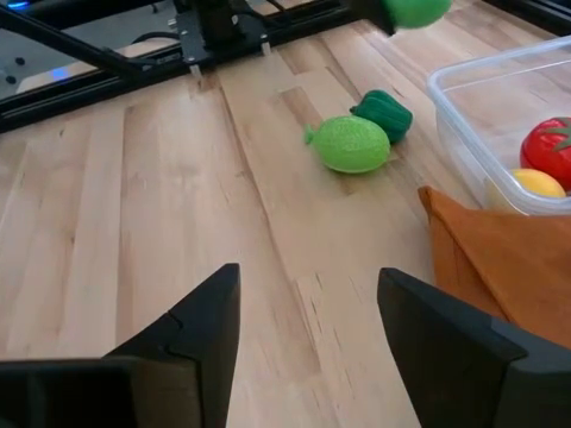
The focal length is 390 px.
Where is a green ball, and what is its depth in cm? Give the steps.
Location: (350, 140)
Endpoints: (311, 144), (389, 144)
Apparent size = 389 - 311 = 78 px
True size: about 6.9 cm
Depth = focal length * true size / apparent size = 390 * 6.9 / 78 = 34.5 cm
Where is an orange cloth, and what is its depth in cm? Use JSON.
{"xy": [553, 272], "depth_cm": 20.3}
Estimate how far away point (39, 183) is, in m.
0.453
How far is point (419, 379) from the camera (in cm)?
8.5
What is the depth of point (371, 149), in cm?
32.7
